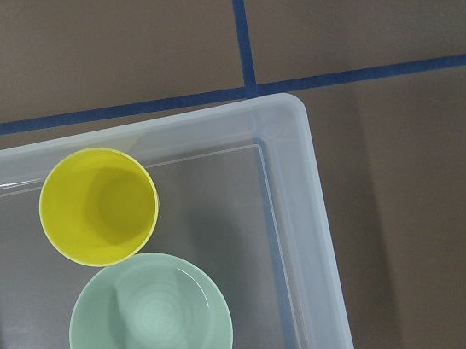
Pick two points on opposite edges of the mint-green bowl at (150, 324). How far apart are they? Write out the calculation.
Physical size ≈ 12.3 cm
Edges: (70, 322), (231, 322)
Size in pixels = 231 - 70 = 161 px
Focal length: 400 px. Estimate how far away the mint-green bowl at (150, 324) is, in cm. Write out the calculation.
Distance from the camera = focal length × physical size / size in pixels = 400 × 12.3 / 161 = 30.6 cm
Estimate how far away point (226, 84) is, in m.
0.342
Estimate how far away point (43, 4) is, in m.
0.347
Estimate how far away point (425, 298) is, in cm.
33.4
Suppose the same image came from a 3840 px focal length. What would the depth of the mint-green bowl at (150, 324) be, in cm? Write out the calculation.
Distance from the camera = focal length × physical size / size in pixels = 3840 × 12.3 / 161 = 293.4 cm
